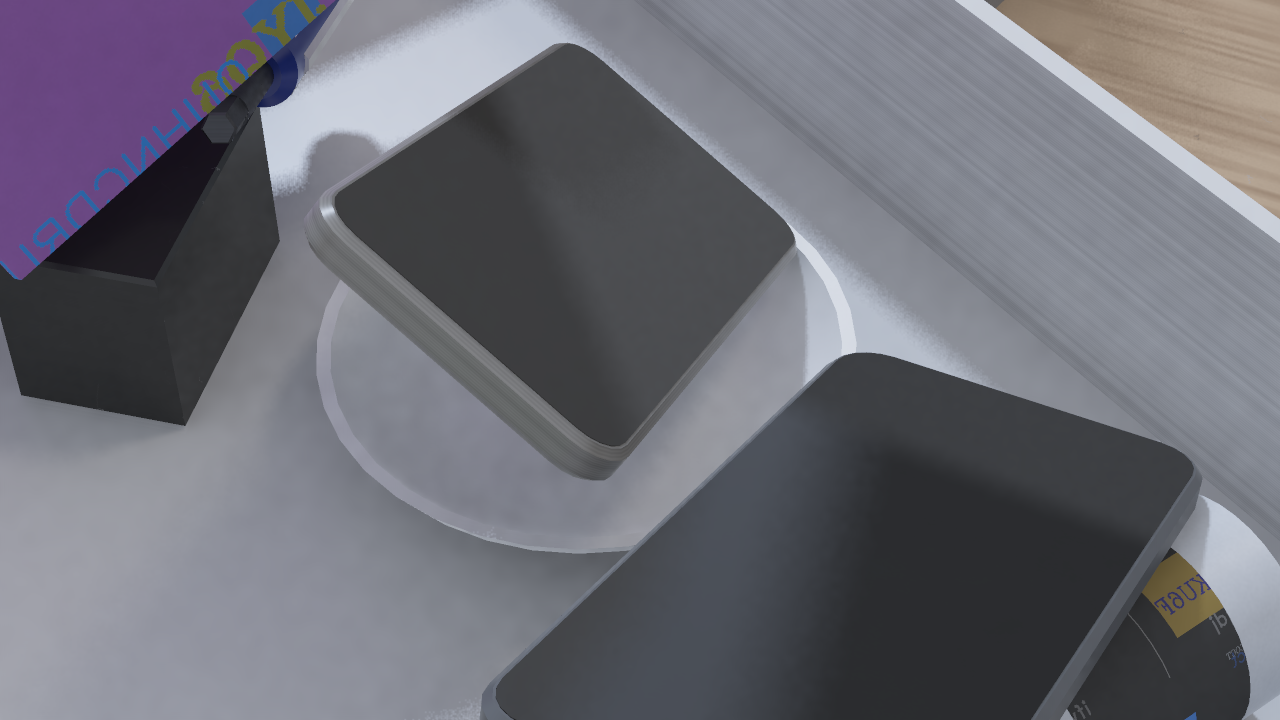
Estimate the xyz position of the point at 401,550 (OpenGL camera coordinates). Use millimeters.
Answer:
(-49, -39, -527)

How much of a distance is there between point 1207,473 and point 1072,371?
0.040m

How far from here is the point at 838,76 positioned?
0.589 meters

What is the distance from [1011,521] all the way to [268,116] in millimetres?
251

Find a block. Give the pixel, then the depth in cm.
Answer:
(148, 283), 52.1 cm

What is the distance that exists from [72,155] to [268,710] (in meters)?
0.116

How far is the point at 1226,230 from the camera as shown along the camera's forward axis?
496 mm

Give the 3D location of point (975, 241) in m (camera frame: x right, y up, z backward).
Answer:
(0.075, 0.027, -0.572)

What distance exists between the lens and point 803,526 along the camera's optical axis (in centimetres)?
43.7

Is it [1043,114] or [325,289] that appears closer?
[1043,114]

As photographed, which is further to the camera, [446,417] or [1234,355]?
[446,417]

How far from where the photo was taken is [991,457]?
0.468 metres

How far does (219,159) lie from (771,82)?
14.2 cm

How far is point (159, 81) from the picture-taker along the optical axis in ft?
1.671

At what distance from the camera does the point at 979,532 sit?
44.3cm

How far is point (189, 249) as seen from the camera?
1.755 feet

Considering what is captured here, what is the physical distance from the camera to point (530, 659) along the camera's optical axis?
0.390 m

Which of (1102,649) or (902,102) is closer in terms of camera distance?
(1102,649)
